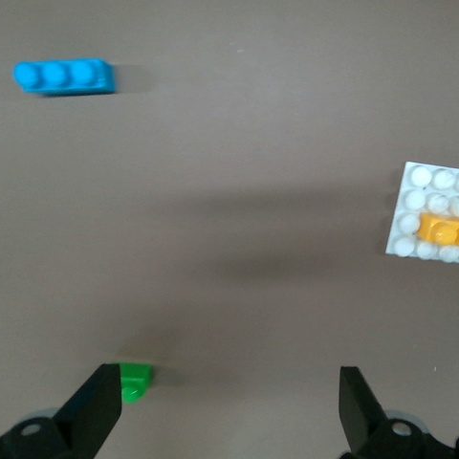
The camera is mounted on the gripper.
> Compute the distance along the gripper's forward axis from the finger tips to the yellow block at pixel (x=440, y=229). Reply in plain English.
Looks like 11.9 in.
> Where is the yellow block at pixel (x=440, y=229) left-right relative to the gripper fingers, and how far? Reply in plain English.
Around 9.5 in right.
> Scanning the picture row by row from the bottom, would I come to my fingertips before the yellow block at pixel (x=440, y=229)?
Yes.
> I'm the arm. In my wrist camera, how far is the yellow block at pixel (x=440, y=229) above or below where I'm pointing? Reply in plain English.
About 1.6 in up.
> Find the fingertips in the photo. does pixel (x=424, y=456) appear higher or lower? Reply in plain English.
Pixel (x=424, y=456) is lower in the photo.
